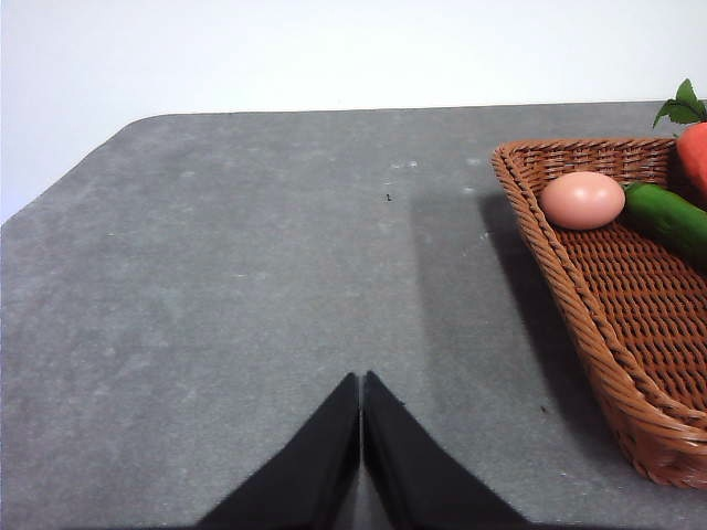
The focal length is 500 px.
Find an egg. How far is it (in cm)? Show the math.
Location: (582, 199)
Opposite edges: (582, 171), (582, 229)
Span in pixels = 229 − 171 = 58 px
Real span ≈ 4.3 cm
Depth = focal length × real span ÷ span in pixels = 500 × 4.3 ÷ 58 = 37.1 cm
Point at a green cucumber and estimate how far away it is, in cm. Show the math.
Location: (654, 210)
Opposite edges: (657, 241), (684, 198)
Span in pixels = √((684 − 657)² + (241 − 198)²) = 51 px
Real span ≈ 3.4 cm
Depth = focal length × real span ÷ span in pixels = 500 × 3.4 ÷ 51 = 33.3 cm
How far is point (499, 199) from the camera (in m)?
0.457
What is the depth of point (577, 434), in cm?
24.7
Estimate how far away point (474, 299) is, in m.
0.337
